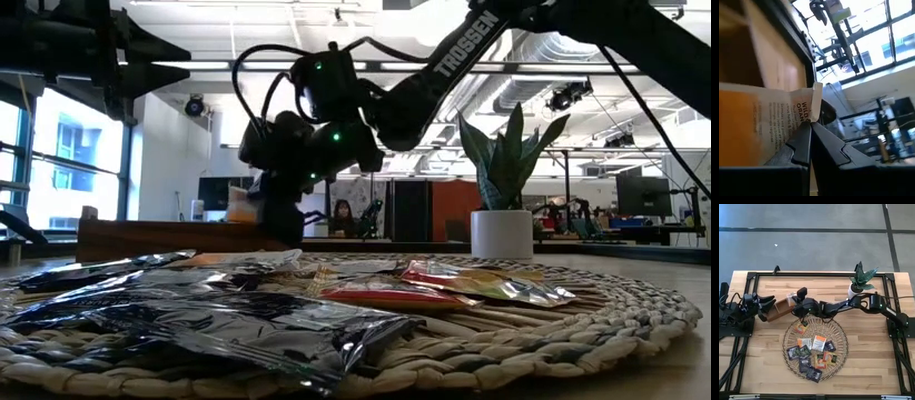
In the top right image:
[request] How far off is the surface at (894, 126) from whoever took this picture (m)? Tell me briefly.
[reply] Around 2.96 m.
[request] The surface at (855, 87) and the surface at (881, 106): which of them is farther from the lens? Tell me briefly.
[reply] The surface at (855, 87), by depth.
[request] I'm wondering how far the surface at (894, 126) is from the surface at (855, 87). Answer in m. Tell me briefly.
[reply] 2.05 m or so.
[request] How far apart, point to point, are the surface at (856, 39) and the surface at (881, 106) (m)? Tell me briefly.
[reply] Estimated: 1.67 m.
[request] Please give distance of the surface at (850, 159) from the surface at (741, 136). Answer in m. Tell me briefly.
[reply] Straight line: 0.06 m.
